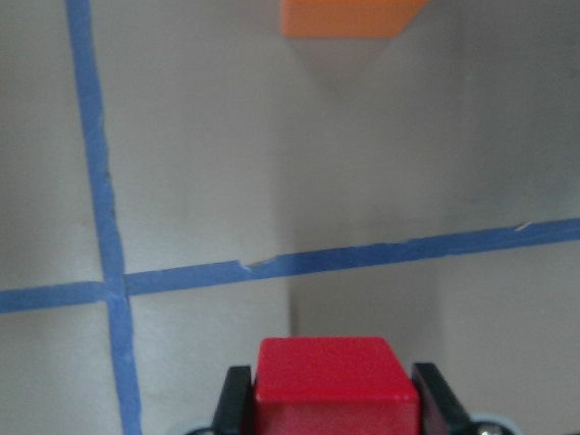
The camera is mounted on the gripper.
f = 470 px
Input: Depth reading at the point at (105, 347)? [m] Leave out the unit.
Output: 0.211
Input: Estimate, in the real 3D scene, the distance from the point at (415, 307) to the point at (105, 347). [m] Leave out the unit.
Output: 0.140
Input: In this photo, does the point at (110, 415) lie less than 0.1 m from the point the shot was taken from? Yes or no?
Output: No.
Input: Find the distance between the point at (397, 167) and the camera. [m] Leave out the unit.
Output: 0.207
